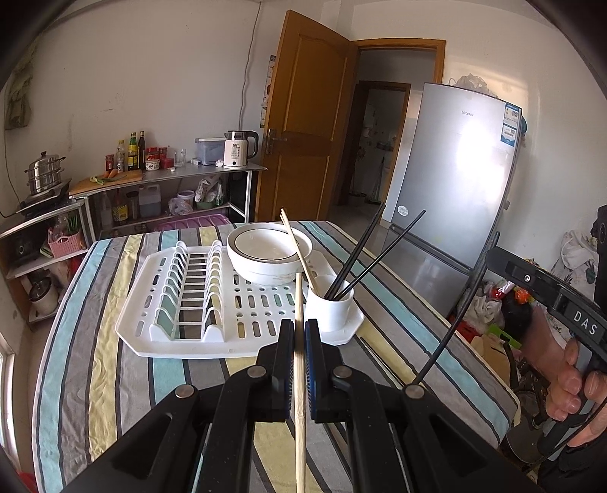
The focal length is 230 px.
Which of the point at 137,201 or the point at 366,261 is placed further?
the point at 137,201

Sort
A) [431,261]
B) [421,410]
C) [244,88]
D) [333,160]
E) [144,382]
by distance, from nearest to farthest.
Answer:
1. [421,410]
2. [144,382]
3. [431,261]
4. [244,88]
5. [333,160]

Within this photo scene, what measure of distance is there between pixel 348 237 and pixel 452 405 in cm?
53.8

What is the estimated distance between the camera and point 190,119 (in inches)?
49.93

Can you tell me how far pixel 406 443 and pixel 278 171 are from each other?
1720mm

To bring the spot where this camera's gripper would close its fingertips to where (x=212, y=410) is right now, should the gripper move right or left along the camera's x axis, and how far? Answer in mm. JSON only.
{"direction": "left", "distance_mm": 30}

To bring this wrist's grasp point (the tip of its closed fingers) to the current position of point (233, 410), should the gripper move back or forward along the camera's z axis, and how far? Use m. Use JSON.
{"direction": "back", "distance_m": 0.072}

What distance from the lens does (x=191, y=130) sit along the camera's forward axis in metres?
1.317

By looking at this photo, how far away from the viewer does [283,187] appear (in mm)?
1695

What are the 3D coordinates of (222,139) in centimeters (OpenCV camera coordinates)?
(-51.2, -82.4, 130.7)

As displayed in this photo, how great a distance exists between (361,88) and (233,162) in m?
2.666

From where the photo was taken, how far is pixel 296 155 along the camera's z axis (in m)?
1.614

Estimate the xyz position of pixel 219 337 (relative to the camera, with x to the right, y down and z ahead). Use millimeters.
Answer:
(-109, 97, 292)

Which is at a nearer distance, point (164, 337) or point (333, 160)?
point (164, 337)

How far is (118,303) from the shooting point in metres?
0.318

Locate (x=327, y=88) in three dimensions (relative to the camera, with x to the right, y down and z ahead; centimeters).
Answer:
(20.3, -136.8, 140.9)

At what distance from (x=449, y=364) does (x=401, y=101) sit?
3.346m

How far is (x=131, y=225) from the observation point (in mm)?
1228

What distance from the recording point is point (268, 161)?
4.890 feet

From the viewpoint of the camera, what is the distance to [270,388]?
7.5 cm

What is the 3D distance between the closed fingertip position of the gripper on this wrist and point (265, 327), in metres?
0.225

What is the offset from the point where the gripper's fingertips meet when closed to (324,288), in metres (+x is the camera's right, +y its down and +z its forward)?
(0.038, 0.001, 0.236)

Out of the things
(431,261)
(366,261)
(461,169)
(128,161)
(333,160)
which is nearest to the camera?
(366,261)

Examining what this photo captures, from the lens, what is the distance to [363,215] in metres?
3.296

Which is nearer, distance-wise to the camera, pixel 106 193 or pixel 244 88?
pixel 106 193

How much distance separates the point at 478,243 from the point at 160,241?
113.9 centimetres

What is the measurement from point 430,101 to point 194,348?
121.9 cm
